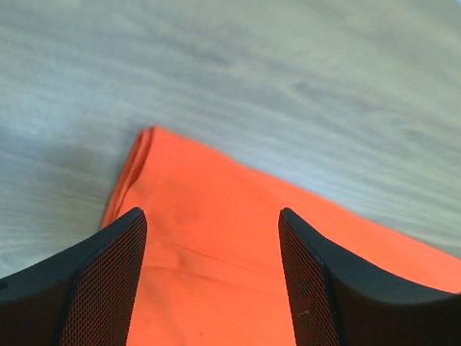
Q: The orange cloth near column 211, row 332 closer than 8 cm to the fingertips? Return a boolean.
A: false
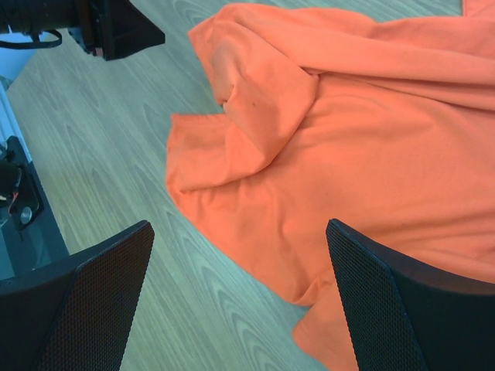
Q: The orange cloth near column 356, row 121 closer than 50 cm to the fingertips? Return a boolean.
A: true
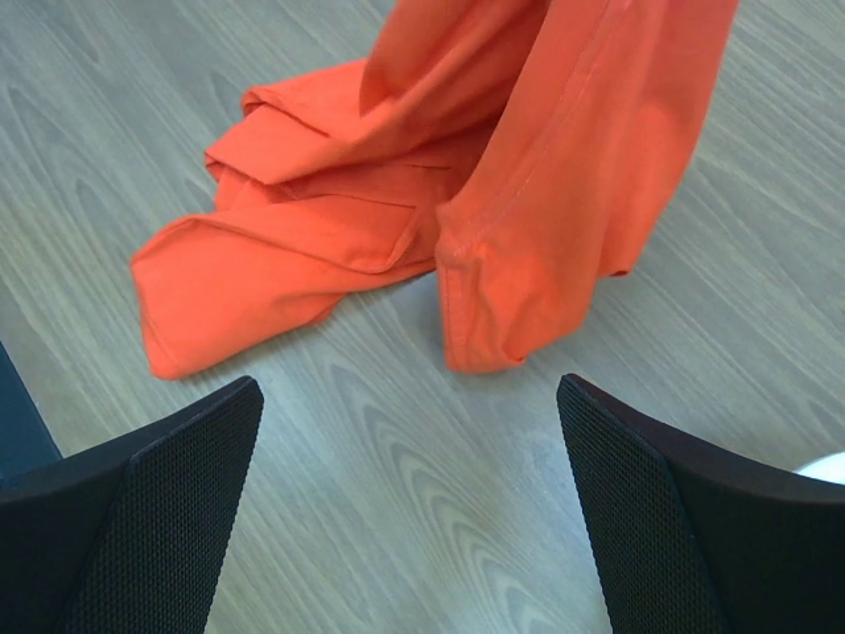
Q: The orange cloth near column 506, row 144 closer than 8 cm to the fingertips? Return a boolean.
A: false
